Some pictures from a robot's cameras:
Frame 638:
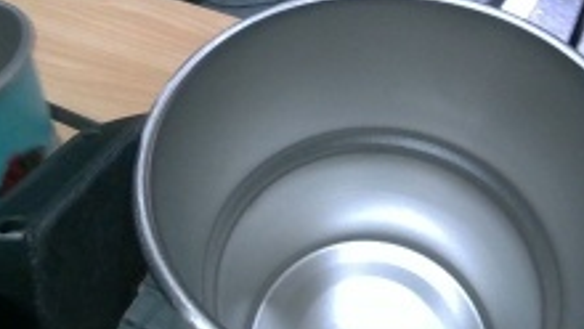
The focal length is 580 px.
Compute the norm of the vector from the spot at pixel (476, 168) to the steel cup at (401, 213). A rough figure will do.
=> 2 cm
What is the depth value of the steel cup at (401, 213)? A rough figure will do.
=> 13 cm
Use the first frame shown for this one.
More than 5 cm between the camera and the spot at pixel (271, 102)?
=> yes
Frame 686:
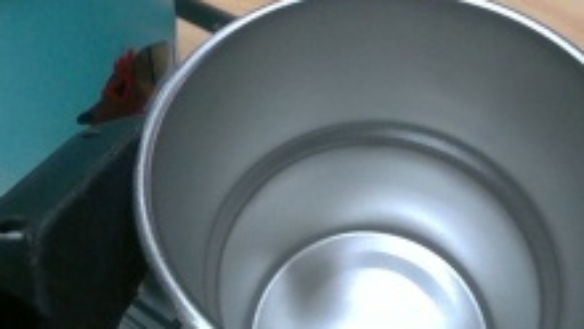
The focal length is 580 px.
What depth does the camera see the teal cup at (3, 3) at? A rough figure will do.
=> 9 cm
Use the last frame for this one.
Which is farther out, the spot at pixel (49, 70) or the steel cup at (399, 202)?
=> the steel cup at (399, 202)
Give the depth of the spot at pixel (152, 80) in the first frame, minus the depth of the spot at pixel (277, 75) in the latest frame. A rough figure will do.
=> 34 cm
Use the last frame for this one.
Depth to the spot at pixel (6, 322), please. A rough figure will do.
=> 7 cm
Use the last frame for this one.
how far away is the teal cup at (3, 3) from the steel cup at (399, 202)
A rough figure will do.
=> 9 cm
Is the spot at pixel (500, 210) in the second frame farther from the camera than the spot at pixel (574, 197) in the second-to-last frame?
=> yes
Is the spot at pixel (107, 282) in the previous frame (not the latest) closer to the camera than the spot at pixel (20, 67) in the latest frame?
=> yes
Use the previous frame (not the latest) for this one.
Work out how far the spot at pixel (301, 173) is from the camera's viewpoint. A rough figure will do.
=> 13 cm
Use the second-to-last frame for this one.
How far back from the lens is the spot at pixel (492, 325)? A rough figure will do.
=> 12 cm
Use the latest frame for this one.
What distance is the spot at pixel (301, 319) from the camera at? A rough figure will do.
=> 13 cm
